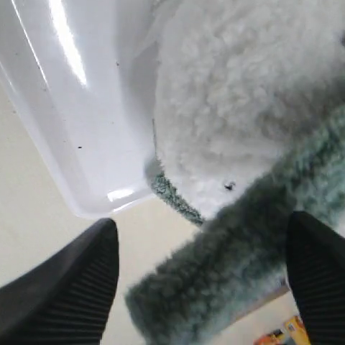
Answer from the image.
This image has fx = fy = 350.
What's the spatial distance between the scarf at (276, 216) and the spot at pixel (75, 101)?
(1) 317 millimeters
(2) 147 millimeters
(2) 147 millimeters
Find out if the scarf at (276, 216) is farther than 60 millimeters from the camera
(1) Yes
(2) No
(1) Yes
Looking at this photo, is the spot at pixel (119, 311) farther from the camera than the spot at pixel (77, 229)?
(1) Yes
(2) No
(1) Yes
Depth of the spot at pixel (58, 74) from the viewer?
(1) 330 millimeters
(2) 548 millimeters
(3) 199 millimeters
(3) 199 millimeters
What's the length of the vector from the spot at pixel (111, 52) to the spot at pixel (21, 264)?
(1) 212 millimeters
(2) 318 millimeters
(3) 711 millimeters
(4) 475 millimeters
(1) 212 millimeters
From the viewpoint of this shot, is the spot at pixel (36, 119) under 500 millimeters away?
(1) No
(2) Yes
(2) Yes
